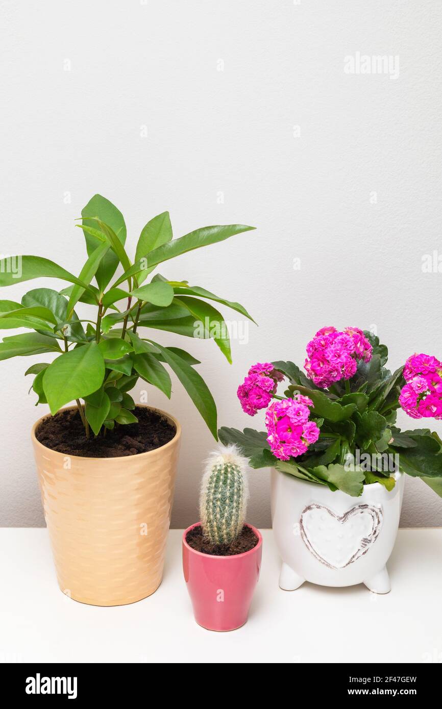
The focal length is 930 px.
Input: What is the real-world size of the potted plant at (222, 546) at its longest?
(A) 15.3cm
(B) 9.6cm
Output: (A) 15.3cm
Input: How much is the width of the beige textured pot at (108, 519)?
(A) 5.3cm
(B) 10.7cm
Output: (B) 10.7cm
Input: Could you tell me how long the beige textured pot at (108, 519) is in the real world?
(A) 17.3cm
(B) 34.4cm
(C) 68.4cm
(D) 8.7cm
Output: (A) 17.3cm
Input: Distance between the pink ceramic pot at (221, 584) and the potted plant at (222, 546) please
(A) 3.2cm
(B) 6.9cm
(C) 1.5cm
(D) 0.7cm
Output: (A) 3.2cm
Input: How wide must the gripper open to fit around the pink ceramic pot at (221, 584)?
(A) 11.4cm
(B) 5.7cm
(C) 2.8cm
Output: (B) 5.7cm
Input: Tell me if the potted plant at (222, 546) would slide into a 4cm opening without touching the sides.
(A) Yes
(B) No
Output: (B) No
